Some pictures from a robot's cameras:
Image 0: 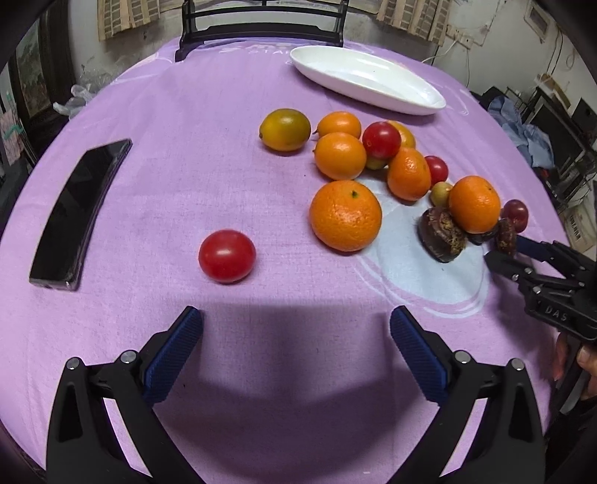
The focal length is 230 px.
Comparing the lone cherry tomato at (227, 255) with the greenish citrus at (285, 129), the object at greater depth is the greenish citrus.
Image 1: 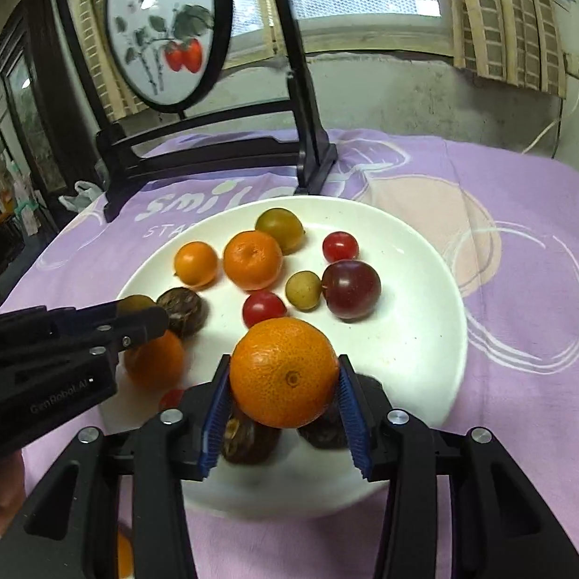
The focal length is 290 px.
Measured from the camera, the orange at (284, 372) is 3.7 inches away.
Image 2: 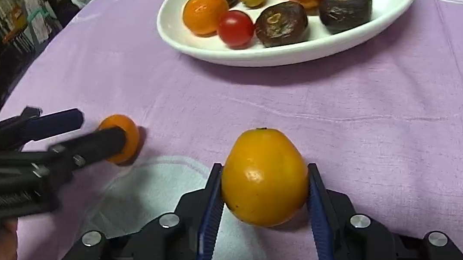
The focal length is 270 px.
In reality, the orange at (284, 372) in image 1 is 1.6 inches wide.
